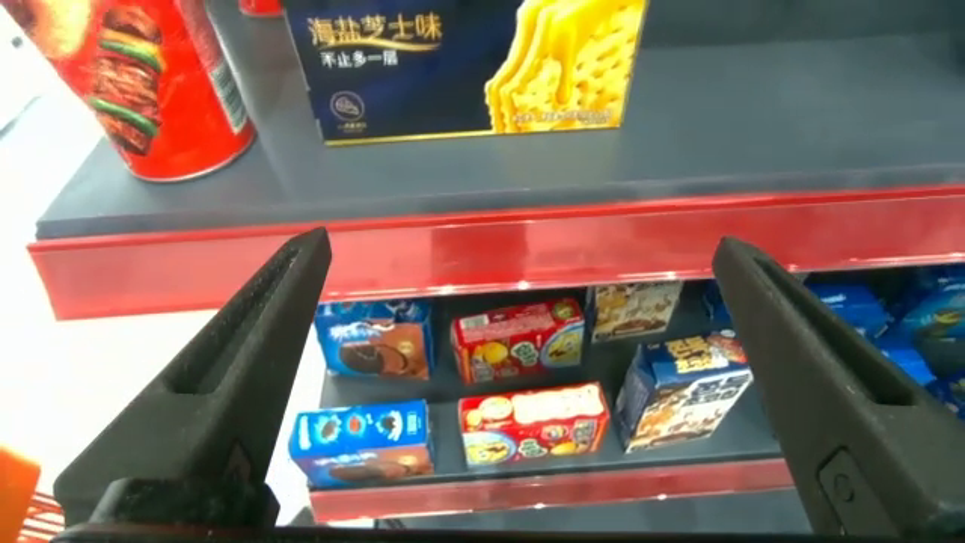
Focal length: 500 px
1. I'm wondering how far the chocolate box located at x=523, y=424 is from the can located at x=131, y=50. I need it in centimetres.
around 40 cm
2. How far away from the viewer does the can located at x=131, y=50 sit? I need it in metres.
around 0.19 m
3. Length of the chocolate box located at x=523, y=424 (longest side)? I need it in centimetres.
around 14 cm
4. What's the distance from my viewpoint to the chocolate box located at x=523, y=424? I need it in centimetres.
around 47 cm
